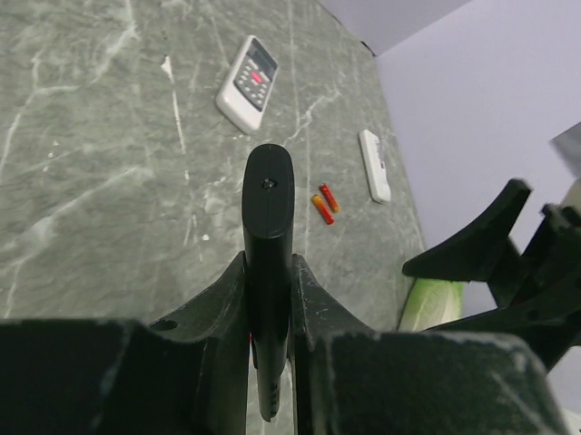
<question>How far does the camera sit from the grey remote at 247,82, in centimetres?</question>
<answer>approx. 38.7 cm</answer>
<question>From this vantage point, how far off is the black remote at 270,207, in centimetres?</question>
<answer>approx. 9.4 cm</answer>
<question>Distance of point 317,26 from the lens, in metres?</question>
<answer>approx. 0.630 m</answer>
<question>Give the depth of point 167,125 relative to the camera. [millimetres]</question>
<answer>approx. 306 mm</answer>
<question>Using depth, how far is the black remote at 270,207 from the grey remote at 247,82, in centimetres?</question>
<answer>approx. 33.0 cm</answer>
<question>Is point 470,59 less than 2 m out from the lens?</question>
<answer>yes</answer>
